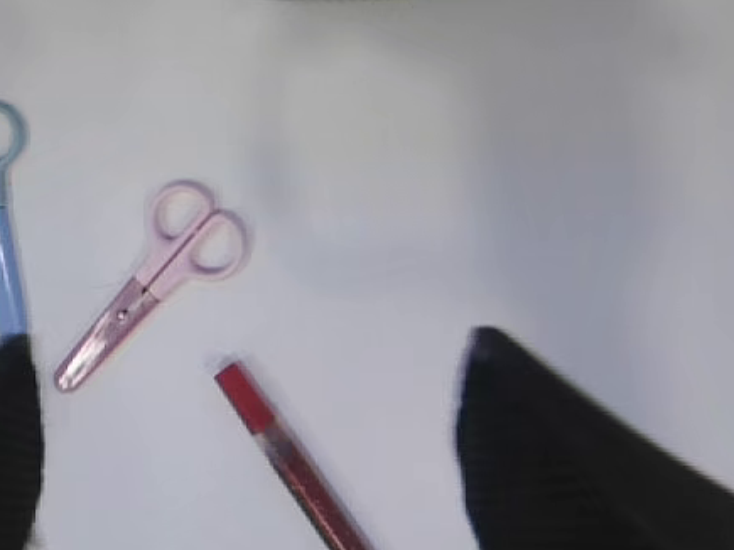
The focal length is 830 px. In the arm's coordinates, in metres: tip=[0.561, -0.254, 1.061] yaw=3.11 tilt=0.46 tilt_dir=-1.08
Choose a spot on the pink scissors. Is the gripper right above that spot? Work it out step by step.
Pink scissors: pixel (154, 282)
Where the gripper would land: (374, 218)
Gap right in the image: about -0.105 m
Gap up in the image: about -0.032 m
Image right, in the arm's axes = (cos(yaw), sin(yaw)) = (cos(3.11), sin(3.11)) = (-1.000, 0.032)
Image up, in the arm's axes = (-sin(yaw), cos(yaw)) = (-0.032, -1.000)
Move = gap right * image right + gap up * image up = -0.105 * (-1.000, 0.032) + (-0.032) * (-0.032, -1.000) = (0.106, 0.029) m
Goal = tip + move = (0.561, -0.254) + (0.106, 0.029) = (0.667, -0.225) m
Length of the move = sqrt(0.106^2 + 0.029^2) = 0.110 m
Lined up (within 0.02 m)? 0.110 >= 0.02, so no
